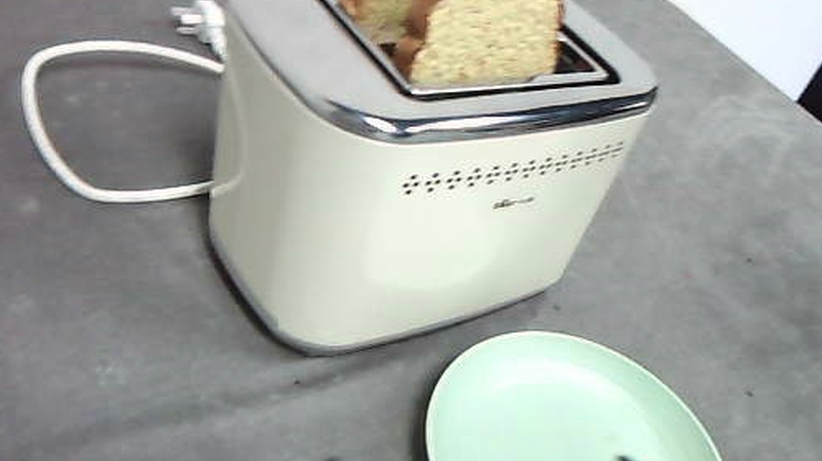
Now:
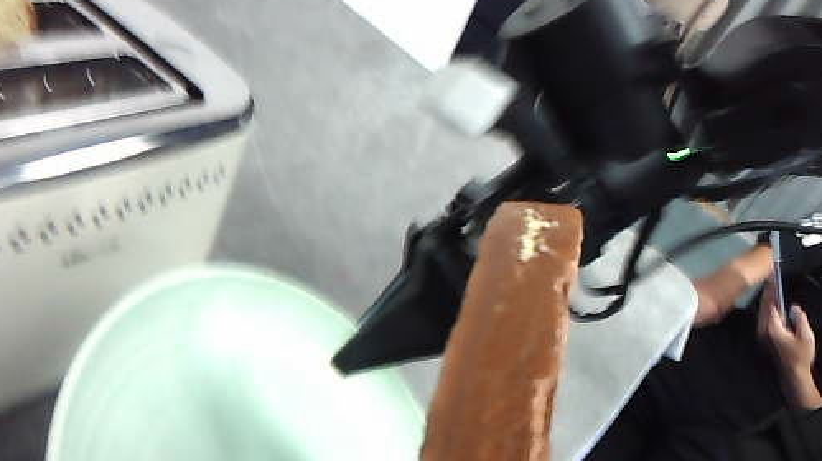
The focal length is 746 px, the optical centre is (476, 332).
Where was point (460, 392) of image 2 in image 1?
moved
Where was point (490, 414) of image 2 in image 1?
moved
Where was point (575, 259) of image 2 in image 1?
moved
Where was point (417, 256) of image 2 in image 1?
moved
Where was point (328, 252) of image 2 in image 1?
[676, 251]
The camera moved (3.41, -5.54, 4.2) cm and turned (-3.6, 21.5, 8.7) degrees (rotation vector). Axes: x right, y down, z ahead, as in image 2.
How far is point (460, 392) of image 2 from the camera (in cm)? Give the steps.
Match in image 1: it moved, so can't triangulate
Depth ≈ 9.9 cm
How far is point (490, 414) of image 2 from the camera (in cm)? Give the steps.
Match in image 1: it moved, so can't triangulate
Depth ≈ 9.7 cm
